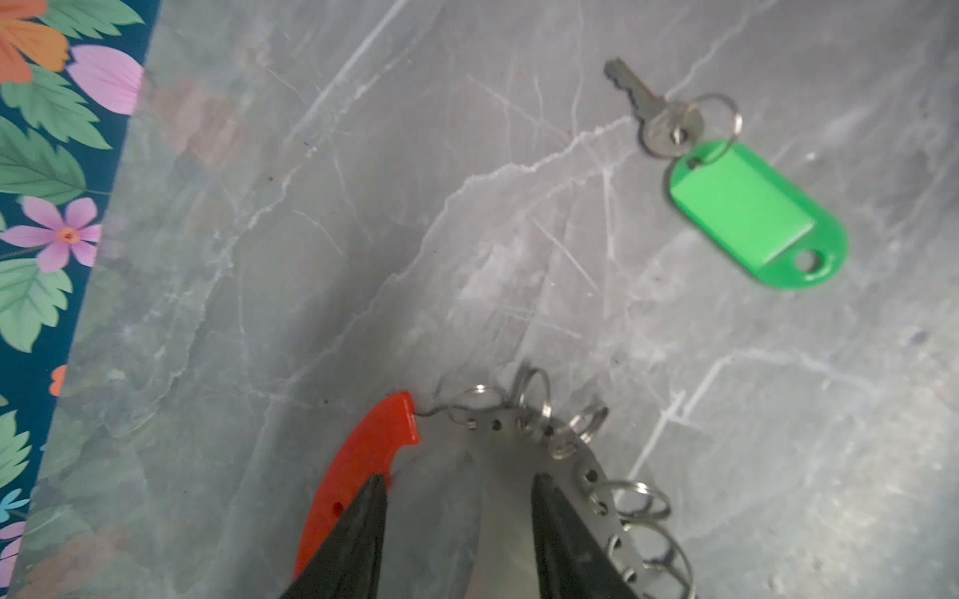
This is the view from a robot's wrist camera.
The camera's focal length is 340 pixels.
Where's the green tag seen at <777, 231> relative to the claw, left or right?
Right.
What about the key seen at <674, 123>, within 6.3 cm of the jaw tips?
No.
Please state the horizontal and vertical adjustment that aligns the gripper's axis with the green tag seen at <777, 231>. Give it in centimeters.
9.0 cm right / 6.2 cm up.
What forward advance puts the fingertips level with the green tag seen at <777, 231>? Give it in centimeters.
3.0 cm.
